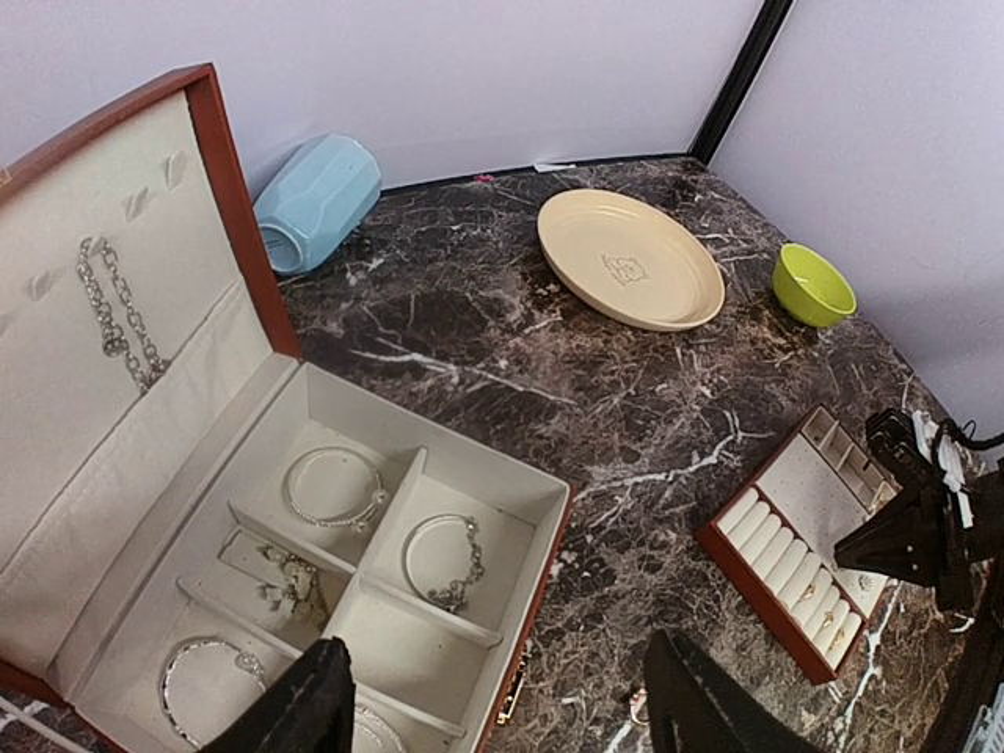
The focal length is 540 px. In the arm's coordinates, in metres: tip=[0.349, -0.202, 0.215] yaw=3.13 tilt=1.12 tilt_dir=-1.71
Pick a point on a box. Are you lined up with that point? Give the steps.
Box: pixel (154, 534)
Where the gripper would land if lowered straight down: (412, 713)
Error right in the picture ≈ -0.132 m
Error up in the picture ≈ 0.063 m
Picture right, in the arm's axes = (cos(yaw), sin(yaw)) = (cos(3.13), sin(3.13)) = (-1.000, 0.012)
Picture up, in the arm's axes = (-sin(yaw), cos(yaw)) = (-0.012, -1.000)
Move = error right × picture right + error up × picture up = -0.132 × (-1.000, 0.012) + 0.063 × (-0.012, -1.000) = (0.131, -0.065) m
Goal = tip + move = (0.349, -0.202) + (0.131, -0.065) = (0.480, -0.267) m
Length of the move = √(0.131² + (-0.065)²) = 0.146 m
Lined up (within 0.02 m)? 0.146 ≥ 0.02, so no
